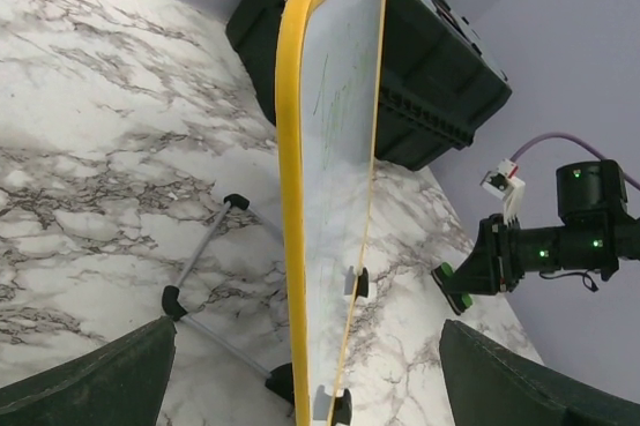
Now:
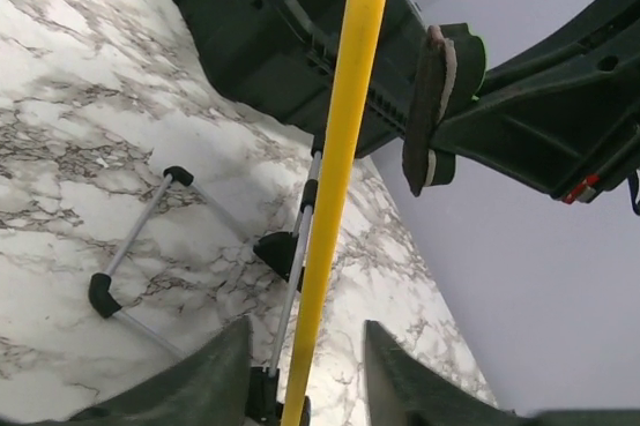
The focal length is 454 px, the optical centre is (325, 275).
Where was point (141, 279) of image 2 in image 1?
[204, 290]
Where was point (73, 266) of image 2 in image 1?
[150, 280]
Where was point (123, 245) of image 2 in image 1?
[189, 262]
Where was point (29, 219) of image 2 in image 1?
[117, 245]
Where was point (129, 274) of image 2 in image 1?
[195, 286]
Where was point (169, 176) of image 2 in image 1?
[228, 202]
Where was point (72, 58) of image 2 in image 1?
[149, 113]
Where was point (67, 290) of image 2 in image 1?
[145, 299]
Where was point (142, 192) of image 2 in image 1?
[205, 218]
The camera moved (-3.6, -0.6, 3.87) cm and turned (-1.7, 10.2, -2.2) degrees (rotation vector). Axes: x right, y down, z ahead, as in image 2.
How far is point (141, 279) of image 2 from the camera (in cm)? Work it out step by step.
In image 1: (204, 290)
Lens distortion: small
Without the rotation = (204, 290) rotated by (1.7, -10.2, 2.2) degrees = (112, 270)
Shift in x = 112 - 141 = -29 px
Pixels from centre = 112 - 325 = -213 px
Depth = (focal length * move right - pixels from centre * move ahead) / shift = (454 * (-3.6) - (-213) * 3.87) / (-29) = (-1634.4 - (-824.31)) / (-29) = -810.09 / (-29) = 27.9 cm
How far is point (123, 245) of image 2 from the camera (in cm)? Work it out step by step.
In image 1: (189, 262)
Lens distortion: small
Without the rotation = (189, 262) rotated by (1.7, -10.2, 2.2) degrees = (96, 240)
Shift in x = 96 - 123 = -27 px
Pixels from centre = 96 - 325 = -229 px
Depth = (focal length * move right - pixels from centre * move ahead) / shift = (454 * (-3.6) - (-229) * 3.87) / (-27) = (-1634.4 - (-886.23)) / (-27) = -748.17 / (-27) = 27.7 cm
